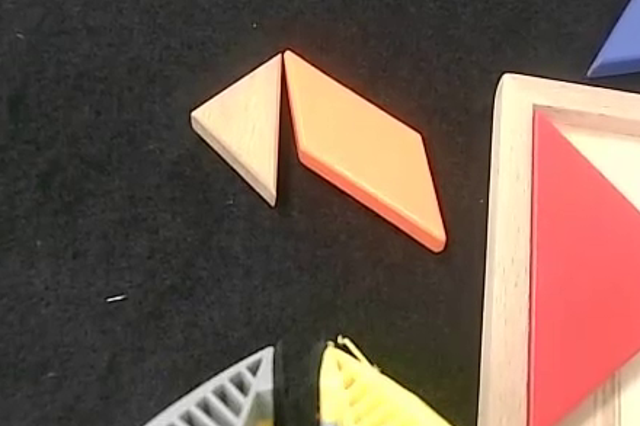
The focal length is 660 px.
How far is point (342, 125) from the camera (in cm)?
18.7
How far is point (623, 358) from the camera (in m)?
0.17
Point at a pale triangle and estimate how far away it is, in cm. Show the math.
Pixel: (248, 119)
Edges: (192, 126), (277, 130)
Span in pixels = sqrt((277 - 192)**2 + (130 - 126)**2) = 85 px
Real span ~ 2.5 cm
Distance from the camera = focal length * real span / span in pixels = 660 * 2.5 / 85 = 19.4 cm
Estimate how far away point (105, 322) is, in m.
0.17
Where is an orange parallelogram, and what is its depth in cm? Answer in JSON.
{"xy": [365, 146], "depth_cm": 18.5}
